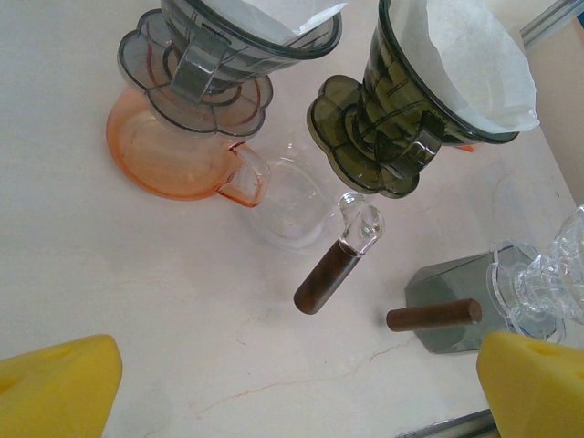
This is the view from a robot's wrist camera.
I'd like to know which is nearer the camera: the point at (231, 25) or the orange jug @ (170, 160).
the point at (231, 25)
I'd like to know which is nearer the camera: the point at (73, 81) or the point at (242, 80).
the point at (242, 80)
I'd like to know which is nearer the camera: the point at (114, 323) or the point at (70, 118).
the point at (114, 323)
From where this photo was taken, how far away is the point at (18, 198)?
0.226m
